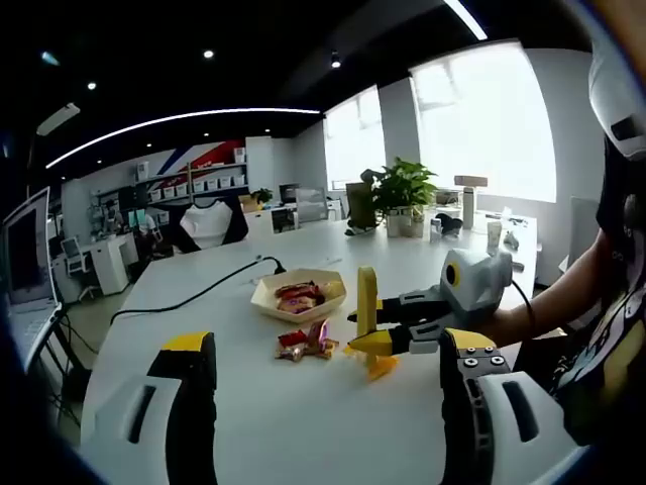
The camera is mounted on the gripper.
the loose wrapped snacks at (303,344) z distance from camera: 306 mm.
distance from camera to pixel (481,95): 1443 mm.
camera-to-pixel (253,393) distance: 209 mm.
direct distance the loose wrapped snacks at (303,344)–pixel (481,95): 2695 mm.
